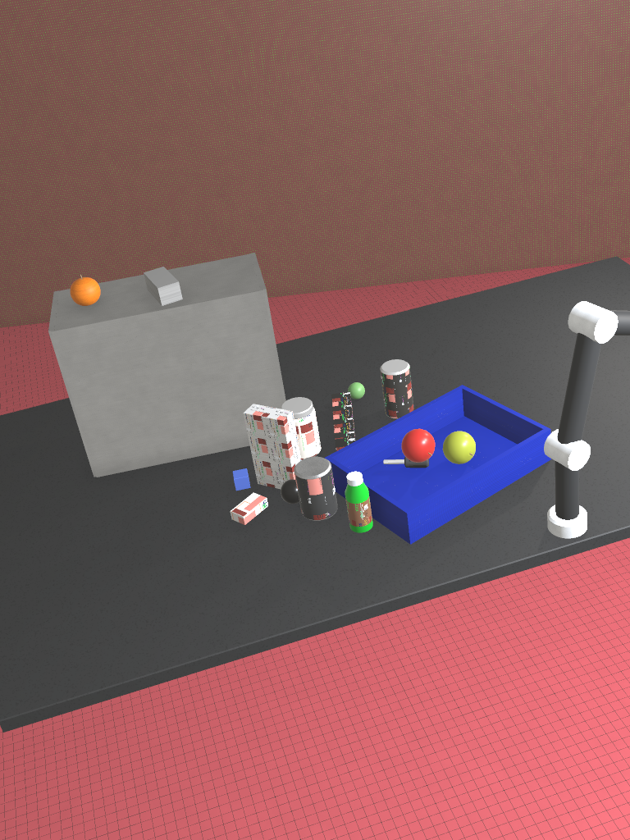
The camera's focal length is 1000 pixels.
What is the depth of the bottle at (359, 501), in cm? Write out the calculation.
Physical size ≈ 4.5 cm
Edge pixels: (346, 503), (369, 500)
Size in the image = √((369 - 346)² + (503 - 500)²) = 23 px
Distance from the camera = focal length × physical size / size in the image = 1000 × 4.5 / 23 = 195.7 cm
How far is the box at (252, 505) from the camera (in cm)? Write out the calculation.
Physical size ≈ 7.6 cm
Edge pixels: (235, 520), (263, 497)
Size in the image = √((263 - 235)² + (520 - 497)²) = 36 px
Distance from the camera = focal length × physical size / size in the image = 1000 × 7.6 / 36 = 211.1 cm
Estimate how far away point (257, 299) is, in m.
2.079
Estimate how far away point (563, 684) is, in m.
2.615
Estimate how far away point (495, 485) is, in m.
1.982
